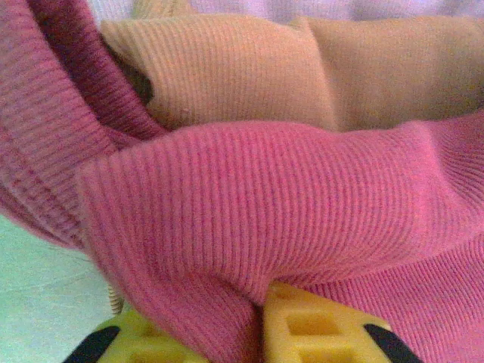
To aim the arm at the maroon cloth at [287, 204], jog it 0.4 inches right and 1.6 inches up.
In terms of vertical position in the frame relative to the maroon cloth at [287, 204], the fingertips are further down.
